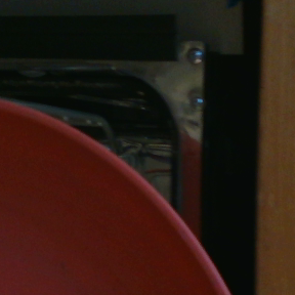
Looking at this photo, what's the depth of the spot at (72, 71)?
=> I'd estimate 0.371 m.
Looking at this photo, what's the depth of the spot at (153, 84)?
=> I'd estimate 0.362 m.
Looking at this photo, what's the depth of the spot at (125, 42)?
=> I'd estimate 0.360 m.
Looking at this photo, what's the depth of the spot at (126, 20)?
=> I'd estimate 0.360 m.
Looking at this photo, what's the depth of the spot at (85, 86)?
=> I'd estimate 0.374 m.
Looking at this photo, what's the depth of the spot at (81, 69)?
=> I'd estimate 0.369 m.
